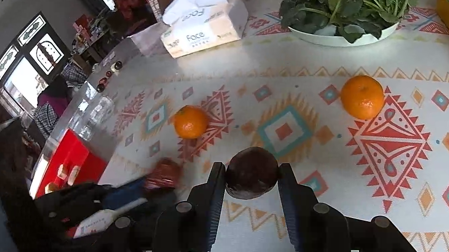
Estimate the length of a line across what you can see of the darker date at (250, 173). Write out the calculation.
True size ~ 3.0 cm
Edge pixels: (226, 173), (279, 173)
Size in the image = 279 - 226 = 53 px
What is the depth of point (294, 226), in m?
0.07
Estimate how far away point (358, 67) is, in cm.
18.8
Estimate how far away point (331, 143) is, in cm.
15.2
